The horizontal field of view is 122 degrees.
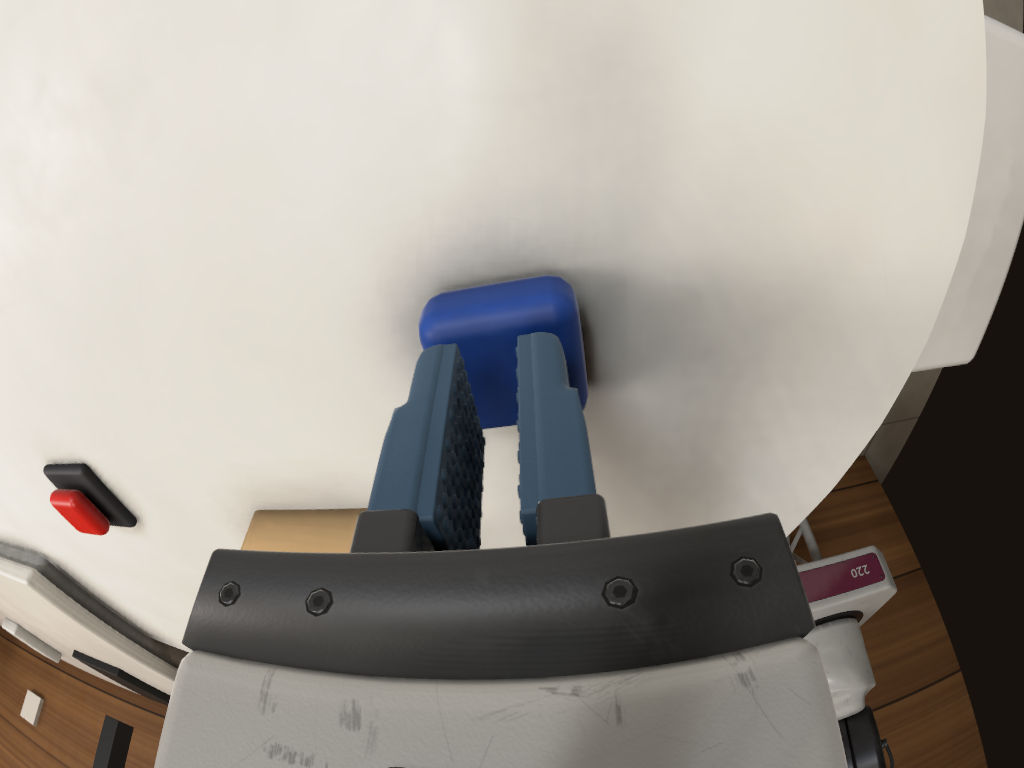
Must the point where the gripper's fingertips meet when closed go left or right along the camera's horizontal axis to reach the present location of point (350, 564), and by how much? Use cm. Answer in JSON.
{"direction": "left", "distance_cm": 2.1}

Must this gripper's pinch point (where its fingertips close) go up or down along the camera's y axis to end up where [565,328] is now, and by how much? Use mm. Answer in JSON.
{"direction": "up", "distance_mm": 19}

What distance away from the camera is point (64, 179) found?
0.116m

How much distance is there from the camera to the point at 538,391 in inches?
3.94

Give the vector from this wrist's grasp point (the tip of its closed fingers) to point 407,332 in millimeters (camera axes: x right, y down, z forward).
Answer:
(-34, -21, 36)

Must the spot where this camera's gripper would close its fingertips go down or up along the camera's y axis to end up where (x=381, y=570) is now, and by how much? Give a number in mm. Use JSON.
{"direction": "down", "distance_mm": 25}

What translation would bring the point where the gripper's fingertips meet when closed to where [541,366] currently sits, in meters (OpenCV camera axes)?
(0.010, -0.007, -0.025)

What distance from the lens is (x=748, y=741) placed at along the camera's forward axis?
0.128ft

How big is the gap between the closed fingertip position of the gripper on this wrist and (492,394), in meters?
0.023

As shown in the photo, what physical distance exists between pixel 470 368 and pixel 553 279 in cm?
3.7

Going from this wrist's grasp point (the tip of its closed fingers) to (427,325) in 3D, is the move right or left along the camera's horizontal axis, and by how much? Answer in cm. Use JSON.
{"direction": "left", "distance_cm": 2.2}

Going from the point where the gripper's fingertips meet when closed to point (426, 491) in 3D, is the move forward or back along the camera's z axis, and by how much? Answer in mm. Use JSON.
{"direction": "back", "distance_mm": 46}

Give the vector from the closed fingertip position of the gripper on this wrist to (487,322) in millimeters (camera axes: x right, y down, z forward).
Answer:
(-4, -20, 6)

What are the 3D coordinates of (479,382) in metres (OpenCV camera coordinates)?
(-0.010, 0.000, 0.151)

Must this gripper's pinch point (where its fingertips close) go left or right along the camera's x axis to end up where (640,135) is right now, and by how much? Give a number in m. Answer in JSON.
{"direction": "right", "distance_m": 0.040}

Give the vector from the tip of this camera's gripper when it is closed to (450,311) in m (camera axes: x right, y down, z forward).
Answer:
(-0.015, -0.024, 0.009)

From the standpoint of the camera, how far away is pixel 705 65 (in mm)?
106

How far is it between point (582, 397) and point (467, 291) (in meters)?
0.051

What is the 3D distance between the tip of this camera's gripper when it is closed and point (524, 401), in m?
0.032

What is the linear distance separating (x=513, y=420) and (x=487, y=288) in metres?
0.045
